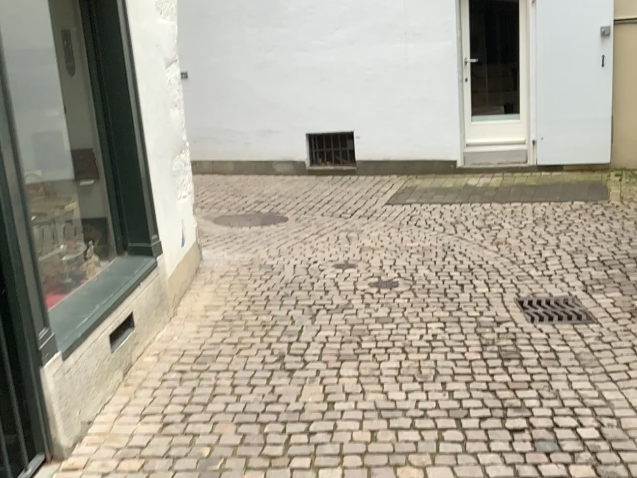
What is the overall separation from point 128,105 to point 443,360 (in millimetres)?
2254

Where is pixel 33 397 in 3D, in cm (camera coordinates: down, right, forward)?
(60, -107, 308)

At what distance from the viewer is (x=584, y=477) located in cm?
281

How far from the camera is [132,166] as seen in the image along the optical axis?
15.5 ft

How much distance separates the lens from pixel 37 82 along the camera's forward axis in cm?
461

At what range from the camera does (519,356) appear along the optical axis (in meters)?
4.05

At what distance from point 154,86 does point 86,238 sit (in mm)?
966

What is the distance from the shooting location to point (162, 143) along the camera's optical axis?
16.1ft

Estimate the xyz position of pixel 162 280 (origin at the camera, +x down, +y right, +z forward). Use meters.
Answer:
(0.24, -0.91, 4.80)

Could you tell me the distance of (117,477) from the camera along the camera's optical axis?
9.79 ft

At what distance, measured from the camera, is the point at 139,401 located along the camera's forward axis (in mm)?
3686

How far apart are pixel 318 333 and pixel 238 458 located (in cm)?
152

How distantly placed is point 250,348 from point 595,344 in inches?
71.9

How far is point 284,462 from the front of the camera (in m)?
3.04

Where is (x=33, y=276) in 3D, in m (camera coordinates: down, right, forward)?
(0.14, -1.07, 3.12)

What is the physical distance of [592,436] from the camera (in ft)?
10.3

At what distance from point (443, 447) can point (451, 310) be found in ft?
5.97
